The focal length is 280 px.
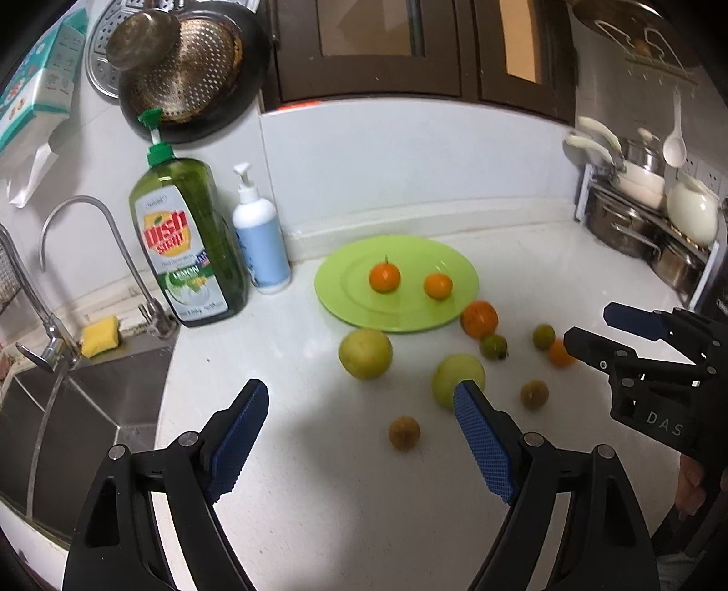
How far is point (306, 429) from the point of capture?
9.06 inches

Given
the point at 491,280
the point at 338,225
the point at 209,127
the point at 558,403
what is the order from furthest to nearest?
1. the point at 338,225
2. the point at 491,280
3. the point at 209,127
4. the point at 558,403

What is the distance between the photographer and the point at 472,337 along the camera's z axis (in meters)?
0.30

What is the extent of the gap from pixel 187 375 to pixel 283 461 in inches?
6.60

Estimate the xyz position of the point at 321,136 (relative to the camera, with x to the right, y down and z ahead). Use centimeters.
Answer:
(-5.7, -25.2, 35.1)

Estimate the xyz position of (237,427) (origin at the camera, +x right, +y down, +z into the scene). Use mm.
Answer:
(-40, 39, 79)

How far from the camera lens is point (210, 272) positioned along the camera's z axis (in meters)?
0.30

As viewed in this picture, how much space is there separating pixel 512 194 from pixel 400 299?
38.3 cm

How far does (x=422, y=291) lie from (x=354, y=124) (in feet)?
0.88

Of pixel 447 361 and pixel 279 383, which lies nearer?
pixel 447 361

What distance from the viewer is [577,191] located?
0.52 m

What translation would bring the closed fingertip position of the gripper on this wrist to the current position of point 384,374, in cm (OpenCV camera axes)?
(2.4, 3.1, 14.2)

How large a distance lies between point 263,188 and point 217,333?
22.2 cm

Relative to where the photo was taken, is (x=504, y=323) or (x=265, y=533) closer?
(x=265, y=533)

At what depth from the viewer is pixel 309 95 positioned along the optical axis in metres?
0.35

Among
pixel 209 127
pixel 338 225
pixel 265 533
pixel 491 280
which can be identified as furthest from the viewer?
pixel 338 225

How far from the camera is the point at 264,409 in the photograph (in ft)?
0.34

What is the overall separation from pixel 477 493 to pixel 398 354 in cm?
16.4

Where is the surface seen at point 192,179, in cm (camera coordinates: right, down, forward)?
(-18.7, -14.4, 24.6)

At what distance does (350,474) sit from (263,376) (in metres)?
0.14

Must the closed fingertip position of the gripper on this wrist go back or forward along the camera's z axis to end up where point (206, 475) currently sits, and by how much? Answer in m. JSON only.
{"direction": "back", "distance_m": 0.071}

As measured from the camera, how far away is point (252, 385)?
0.10 m

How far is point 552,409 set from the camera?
0.703ft

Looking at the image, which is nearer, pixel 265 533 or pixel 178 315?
pixel 265 533

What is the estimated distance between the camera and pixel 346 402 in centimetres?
25.1

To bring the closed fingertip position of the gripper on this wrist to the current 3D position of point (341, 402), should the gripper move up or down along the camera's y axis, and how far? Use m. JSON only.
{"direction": "down", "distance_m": 0.053}

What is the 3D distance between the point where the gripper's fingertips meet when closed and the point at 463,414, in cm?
5.2
